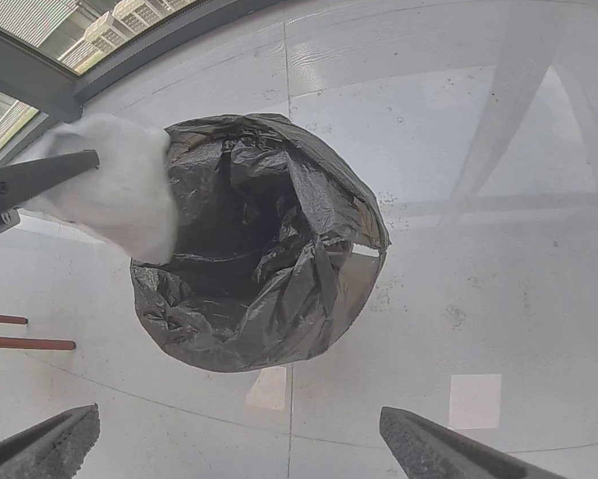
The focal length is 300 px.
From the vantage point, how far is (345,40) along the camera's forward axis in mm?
547

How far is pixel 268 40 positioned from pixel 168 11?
34.3cm

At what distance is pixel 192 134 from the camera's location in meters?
0.282

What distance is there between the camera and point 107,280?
0.635 metres

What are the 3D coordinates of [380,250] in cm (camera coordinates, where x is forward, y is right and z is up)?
(23.3, 6.4, -0.8)

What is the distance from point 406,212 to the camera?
0.458 metres

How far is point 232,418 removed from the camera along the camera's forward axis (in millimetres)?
470

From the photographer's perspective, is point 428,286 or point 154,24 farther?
point 154,24

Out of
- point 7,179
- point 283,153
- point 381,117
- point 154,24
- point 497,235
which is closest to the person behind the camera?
point 7,179

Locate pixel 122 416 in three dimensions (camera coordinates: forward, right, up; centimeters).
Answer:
(54.5, -40.9, -42.1)

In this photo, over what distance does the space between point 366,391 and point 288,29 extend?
0.730m

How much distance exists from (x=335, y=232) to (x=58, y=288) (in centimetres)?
91.6

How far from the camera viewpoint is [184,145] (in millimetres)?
289

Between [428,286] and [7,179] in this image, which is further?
[428,286]

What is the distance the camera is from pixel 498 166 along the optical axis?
423mm

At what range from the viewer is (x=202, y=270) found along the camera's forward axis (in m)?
0.316

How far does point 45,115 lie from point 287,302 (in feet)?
4.404

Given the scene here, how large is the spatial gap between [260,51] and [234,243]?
1.691 feet

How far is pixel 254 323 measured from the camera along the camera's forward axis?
210mm

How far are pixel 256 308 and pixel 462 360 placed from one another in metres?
0.345

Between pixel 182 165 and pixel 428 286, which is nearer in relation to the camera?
pixel 182 165

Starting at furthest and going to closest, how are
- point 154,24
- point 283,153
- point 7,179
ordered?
1. point 154,24
2. point 283,153
3. point 7,179

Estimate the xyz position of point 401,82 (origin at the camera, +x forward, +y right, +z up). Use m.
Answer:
(0.495, 0.187, 0.276)
